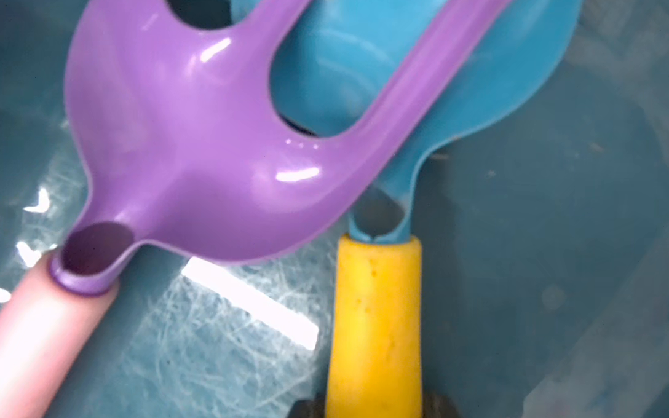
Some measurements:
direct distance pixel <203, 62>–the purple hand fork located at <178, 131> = 1.4 cm
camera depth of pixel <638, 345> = 8.8 cm
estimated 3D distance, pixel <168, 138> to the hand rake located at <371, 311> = 5.1 cm
